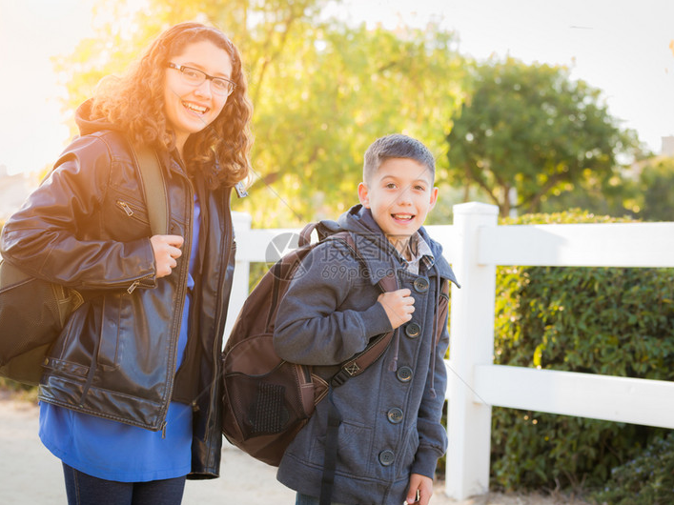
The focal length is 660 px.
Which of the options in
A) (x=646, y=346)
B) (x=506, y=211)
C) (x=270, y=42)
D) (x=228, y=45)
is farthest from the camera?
(x=506, y=211)

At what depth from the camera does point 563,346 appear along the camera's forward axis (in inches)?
147

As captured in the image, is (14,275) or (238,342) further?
(238,342)

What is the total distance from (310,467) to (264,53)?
12.3 meters

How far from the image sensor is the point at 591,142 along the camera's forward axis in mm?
36806

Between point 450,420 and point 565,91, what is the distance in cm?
3825

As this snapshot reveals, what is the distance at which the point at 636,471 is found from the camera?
3507 millimetres

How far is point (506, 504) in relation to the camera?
3.52 metres

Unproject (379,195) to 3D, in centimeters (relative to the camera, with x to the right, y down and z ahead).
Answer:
(12, -16, 191)

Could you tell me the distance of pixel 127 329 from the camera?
1616 mm

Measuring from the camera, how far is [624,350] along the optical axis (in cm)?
364

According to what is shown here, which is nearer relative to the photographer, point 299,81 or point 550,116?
point 299,81

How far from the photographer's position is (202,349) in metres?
1.81

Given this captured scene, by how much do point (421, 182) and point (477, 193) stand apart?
38.8 m

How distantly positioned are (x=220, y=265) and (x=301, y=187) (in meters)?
12.4

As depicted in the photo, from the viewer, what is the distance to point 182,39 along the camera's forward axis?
71.3 inches

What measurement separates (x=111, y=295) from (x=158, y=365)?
209mm

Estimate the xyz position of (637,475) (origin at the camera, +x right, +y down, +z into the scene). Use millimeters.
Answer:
(1612, 1200, 3513)

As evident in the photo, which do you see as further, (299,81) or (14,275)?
(299,81)

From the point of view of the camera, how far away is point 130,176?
5.48 feet

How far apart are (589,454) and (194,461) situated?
270 cm

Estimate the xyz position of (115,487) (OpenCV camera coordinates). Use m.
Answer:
(-0.55, 0.58, 1.63)

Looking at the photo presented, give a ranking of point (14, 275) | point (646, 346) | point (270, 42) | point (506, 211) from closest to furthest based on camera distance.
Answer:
point (14, 275), point (646, 346), point (270, 42), point (506, 211)
